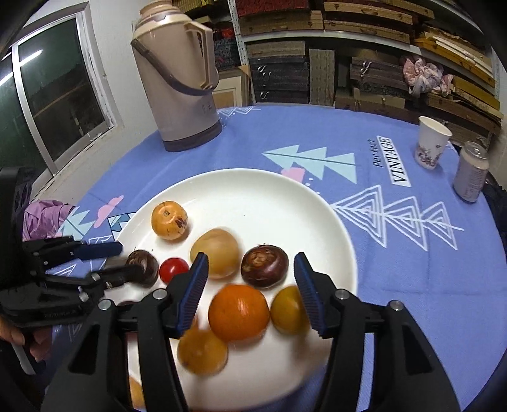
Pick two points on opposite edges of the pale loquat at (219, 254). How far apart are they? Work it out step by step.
Physical size ≈ 4.5 cm
Edges: (200, 236), (237, 271)
Size in the image = sqrt((237 - 200)^2 + (271 - 236)^2) = 51 px
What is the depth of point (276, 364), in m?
0.110
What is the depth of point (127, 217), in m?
0.281
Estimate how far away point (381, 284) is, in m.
0.147
